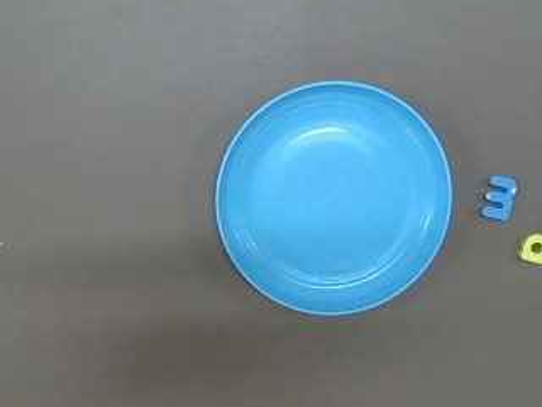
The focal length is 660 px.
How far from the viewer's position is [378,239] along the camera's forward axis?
0.58 meters

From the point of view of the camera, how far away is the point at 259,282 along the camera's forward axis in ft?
1.84

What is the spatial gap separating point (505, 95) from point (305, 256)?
218 millimetres

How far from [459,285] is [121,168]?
316 mm

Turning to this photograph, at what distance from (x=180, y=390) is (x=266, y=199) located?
19.4cm

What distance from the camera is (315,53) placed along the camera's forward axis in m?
0.56

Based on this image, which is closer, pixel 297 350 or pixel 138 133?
pixel 138 133

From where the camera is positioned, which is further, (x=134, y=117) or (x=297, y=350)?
(x=297, y=350)

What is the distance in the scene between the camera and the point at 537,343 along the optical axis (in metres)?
0.61

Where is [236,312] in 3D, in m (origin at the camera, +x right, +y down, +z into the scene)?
(-0.032, 0.098, 0.587)

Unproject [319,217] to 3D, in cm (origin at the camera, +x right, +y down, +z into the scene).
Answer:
(4.1, 1.3, 57.3)

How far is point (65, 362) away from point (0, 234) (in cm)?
12.9

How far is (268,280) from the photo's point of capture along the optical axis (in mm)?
566

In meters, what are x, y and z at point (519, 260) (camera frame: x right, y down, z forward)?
(0.218, 0.050, 0.596)

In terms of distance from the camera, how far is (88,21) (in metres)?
0.54

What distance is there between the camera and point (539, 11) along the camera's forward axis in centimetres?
56.6

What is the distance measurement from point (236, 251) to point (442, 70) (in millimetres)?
233

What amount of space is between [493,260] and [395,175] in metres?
0.12

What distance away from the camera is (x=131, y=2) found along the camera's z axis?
542 mm

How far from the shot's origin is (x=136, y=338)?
58.4 centimetres
